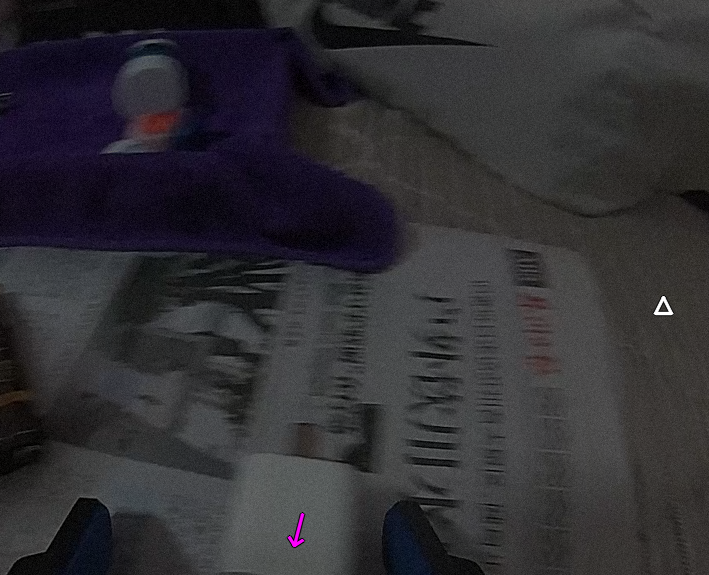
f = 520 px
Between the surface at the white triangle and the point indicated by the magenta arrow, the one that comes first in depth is the point indicated by the magenta arrow.
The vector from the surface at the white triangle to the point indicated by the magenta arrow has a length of 8.3 inches.
